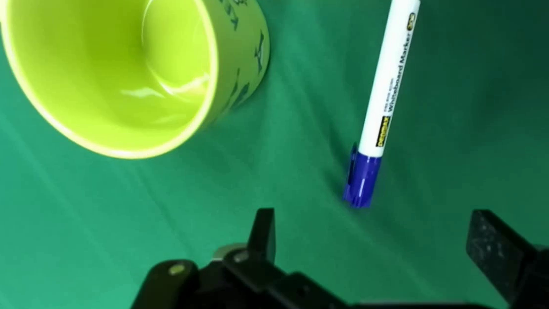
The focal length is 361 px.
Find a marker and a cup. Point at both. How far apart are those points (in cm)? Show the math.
Marker: pixel (386, 93), depth ≈ 21.1 cm
Cup: pixel (240, 64), depth ≈ 16.1 cm
Offset across the image ≈ 7.6 cm
Depth offset = 21.1 − 16.1 = 5.0 cm
Straight-line distance = √(offset across the image² + depth offset²) = √(7.6² + 5.0²) = 9.1 cm
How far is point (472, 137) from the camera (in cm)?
22.6
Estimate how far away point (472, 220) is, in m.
0.158
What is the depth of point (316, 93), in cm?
22.8
